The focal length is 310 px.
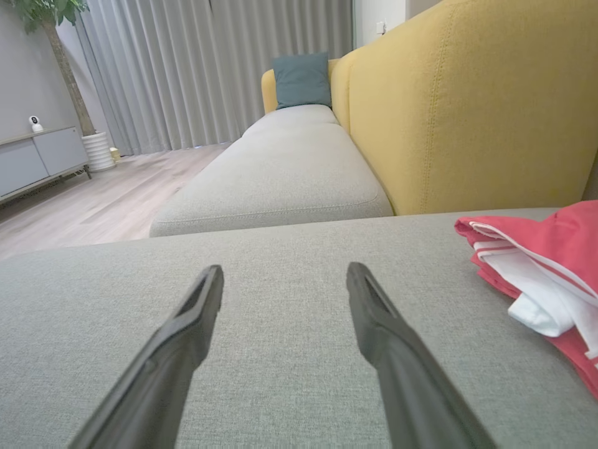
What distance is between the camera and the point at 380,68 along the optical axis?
825mm

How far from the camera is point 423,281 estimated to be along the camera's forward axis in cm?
30.0

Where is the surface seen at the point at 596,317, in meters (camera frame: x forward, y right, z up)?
(0.197, 0.192, -0.059)

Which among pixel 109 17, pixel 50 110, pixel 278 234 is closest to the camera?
pixel 278 234

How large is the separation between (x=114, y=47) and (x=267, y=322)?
427.2 cm

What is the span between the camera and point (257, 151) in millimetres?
1033

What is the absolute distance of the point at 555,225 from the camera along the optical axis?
265 millimetres

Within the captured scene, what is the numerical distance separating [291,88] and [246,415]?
2.74 m

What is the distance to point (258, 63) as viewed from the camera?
345.8 centimetres

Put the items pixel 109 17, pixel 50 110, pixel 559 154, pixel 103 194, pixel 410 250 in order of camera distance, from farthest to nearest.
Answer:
pixel 109 17
pixel 50 110
pixel 103 194
pixel 559 154
pixel 410 250

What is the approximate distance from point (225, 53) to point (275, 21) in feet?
2.03

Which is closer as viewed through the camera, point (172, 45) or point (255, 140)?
point (255, 140)

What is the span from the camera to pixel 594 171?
54.5 centimetres

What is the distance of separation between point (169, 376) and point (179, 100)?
13.395 ft

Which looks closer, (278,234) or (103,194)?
(278,234)

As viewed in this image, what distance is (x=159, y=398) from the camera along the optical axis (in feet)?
0.20

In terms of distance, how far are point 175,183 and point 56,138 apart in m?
1.21

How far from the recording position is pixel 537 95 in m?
0.49

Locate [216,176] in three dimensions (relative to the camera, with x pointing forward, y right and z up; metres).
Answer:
(0.856, -0.230, 0.134)

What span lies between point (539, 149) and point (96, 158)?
3635 millimetres

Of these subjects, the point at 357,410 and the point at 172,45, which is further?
the point at 172,45

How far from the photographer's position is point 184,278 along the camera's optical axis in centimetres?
34.7

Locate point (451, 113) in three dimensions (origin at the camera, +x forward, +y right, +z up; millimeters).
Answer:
(517, 243, 177)
